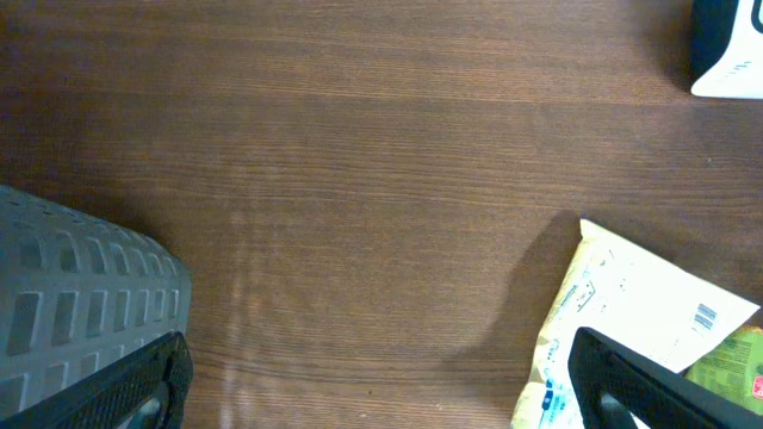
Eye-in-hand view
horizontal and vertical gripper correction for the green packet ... 258 millimeters right / 159 millimeters down
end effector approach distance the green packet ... 136 millimeters
